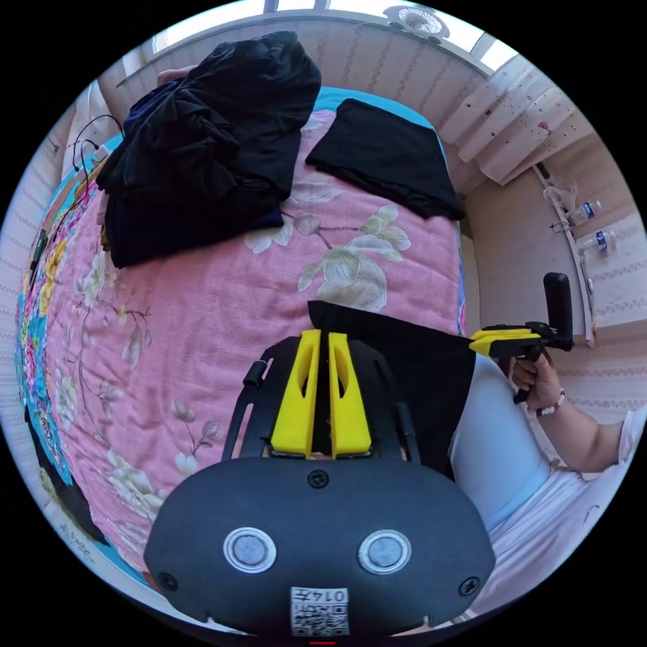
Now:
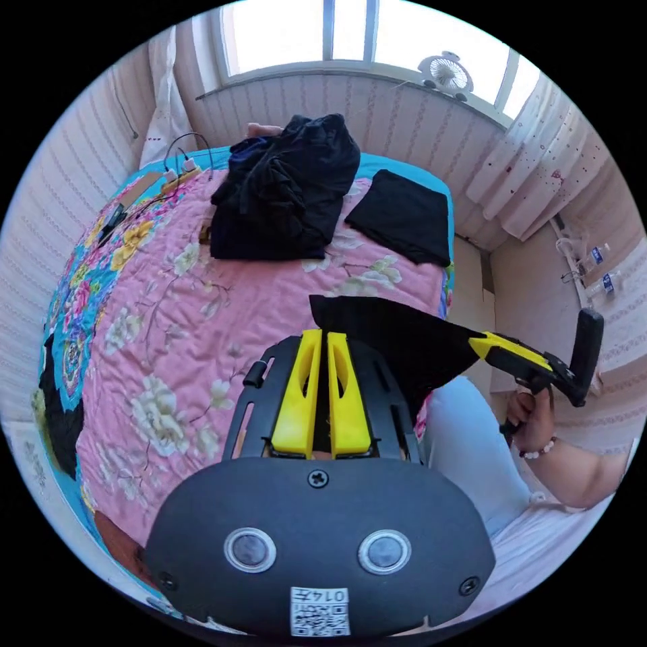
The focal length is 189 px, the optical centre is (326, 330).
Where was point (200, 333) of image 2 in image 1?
[133, 391]
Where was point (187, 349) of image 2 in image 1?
[128, 416]
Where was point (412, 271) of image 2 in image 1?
[422, 229]
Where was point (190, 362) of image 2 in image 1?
[139, 434]
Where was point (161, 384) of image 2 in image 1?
[124, 462]
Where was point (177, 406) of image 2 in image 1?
[152, 485]
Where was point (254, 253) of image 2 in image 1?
[167, 243]
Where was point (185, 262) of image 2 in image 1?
[94, 284]
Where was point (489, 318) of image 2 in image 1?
[471, 267]
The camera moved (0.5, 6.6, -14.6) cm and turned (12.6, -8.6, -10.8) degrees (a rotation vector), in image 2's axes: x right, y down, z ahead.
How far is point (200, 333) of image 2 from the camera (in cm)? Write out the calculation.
In image 1: (133, 391)
Lens distortion: too large to triangulate
Depth by eye: about 32.9 cm
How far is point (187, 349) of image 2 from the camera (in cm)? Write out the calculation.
In image 1: (128, 416)
Lens distortion: too large to triangulate
Depth by eye: about 31.9 cm
